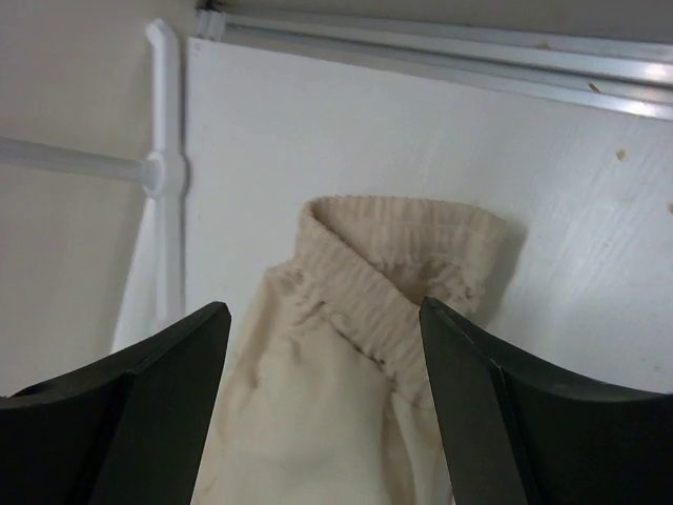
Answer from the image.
Of the spot at pixel (x=285, y=85) and the spot at pixel (x=347, y=179), the more remote from the camera is the spot at pixel (x=285, y=85).
Measured point to point, the spot at pixel (x=285, y=85) and the spot at pixel (x=333, y=224) are 192 mm apart.
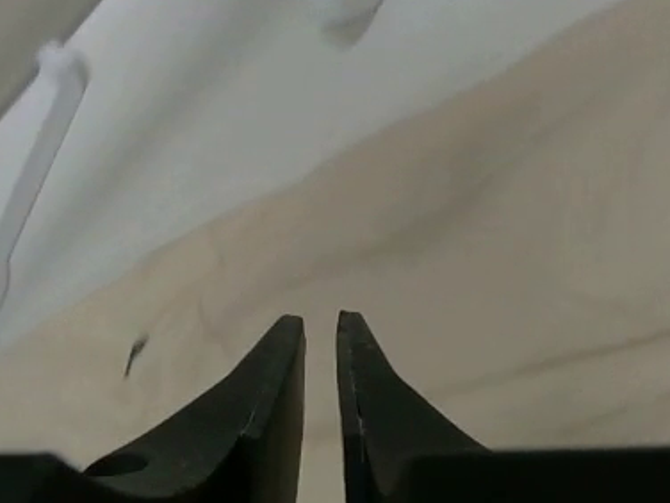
Of the spot at pixel (x=394, y=225) and the spot at pixel (x=214, y=189), the more remote from the camera is the spot at pixel (x=214, y=189).
Measured point to point, the spot at pixel (x=394, y=225) and the spot at pixel (x=501, y=82) are 80 mm apart.
